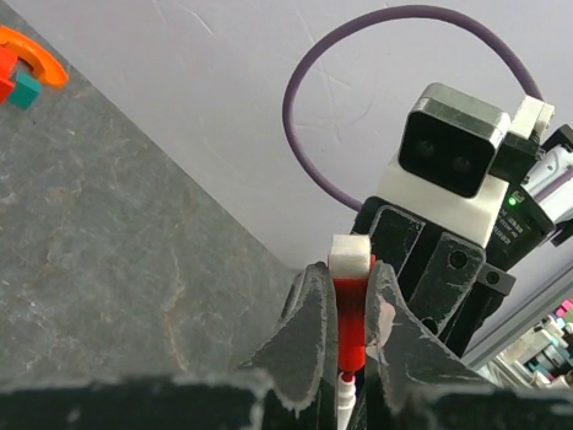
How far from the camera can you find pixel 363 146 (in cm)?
76.3

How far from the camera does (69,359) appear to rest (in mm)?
405

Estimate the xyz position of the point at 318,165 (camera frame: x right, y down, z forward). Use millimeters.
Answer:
(50, -73, 781)

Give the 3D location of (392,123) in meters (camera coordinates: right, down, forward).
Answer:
(0.153, -0.131, 0.748)

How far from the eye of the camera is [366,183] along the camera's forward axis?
2.547 feet

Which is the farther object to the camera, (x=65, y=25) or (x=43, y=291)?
(x=65, y=25)

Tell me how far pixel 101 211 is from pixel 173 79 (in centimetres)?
29.0

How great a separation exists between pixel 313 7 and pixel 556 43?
0.339 meters

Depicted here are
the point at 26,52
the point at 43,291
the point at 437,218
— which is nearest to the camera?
the point at 437,218

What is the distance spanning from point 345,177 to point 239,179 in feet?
0.513

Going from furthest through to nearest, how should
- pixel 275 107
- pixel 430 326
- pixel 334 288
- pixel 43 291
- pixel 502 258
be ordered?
1. pixel 275 107
2. pixel 43 291
3. pixel 502 258
4. pixel 430 326
5. pixel 334 288

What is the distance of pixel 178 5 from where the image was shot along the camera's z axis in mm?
756

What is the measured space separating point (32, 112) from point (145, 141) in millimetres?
172

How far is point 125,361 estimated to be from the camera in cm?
44.0

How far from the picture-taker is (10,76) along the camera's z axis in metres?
0.589

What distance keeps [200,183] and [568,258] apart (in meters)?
0.570

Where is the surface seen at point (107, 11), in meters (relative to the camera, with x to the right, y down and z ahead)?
(-0.245, -0.283, 0.774)

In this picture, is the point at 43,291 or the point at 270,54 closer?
the point at 43,291

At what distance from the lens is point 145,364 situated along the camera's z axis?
1.481ft

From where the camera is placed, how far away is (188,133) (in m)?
0.799

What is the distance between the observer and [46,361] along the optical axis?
38.8cm

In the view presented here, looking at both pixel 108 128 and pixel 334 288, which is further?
pixel 108 128

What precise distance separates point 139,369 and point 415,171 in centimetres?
30.1
